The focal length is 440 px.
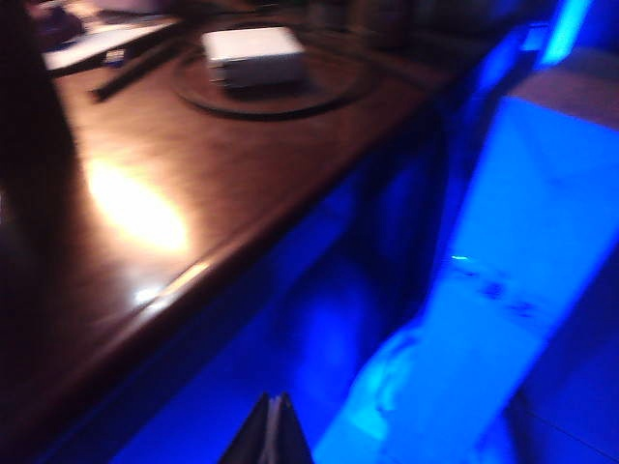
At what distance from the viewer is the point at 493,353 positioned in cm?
46.3

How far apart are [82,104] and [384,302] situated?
606 mm

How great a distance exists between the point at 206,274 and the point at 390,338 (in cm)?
72.3

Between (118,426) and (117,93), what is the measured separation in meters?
0.293

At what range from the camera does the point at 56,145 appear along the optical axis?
0.316 meters

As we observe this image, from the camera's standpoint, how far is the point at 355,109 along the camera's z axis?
1.236 ft

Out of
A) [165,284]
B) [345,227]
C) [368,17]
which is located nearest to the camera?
[165,284]

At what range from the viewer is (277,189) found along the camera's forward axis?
0.287m

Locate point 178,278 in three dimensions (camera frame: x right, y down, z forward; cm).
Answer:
(-7.0, 2.5, 22.7)

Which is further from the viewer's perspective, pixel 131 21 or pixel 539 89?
pixel 131 21

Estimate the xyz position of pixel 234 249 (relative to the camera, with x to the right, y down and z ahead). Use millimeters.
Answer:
(-45, 11, 244)

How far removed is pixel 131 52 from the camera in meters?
0.453

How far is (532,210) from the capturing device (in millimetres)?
361

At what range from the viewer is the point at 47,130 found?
307 millimetres

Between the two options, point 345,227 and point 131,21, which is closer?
point 345,227

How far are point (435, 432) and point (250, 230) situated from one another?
0.480 metres

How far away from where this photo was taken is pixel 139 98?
0.382m

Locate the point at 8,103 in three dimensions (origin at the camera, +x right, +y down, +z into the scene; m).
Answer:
(-0.195, -0.080, 0.279)

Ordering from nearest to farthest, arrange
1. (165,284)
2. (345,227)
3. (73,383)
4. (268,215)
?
(73,383) < (165,284) < (268,215) < (345,227)

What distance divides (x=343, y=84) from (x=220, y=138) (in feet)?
0.474

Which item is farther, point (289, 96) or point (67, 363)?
point (289, 96)

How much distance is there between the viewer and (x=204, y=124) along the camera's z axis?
13.77 inches

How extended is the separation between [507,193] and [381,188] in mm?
104
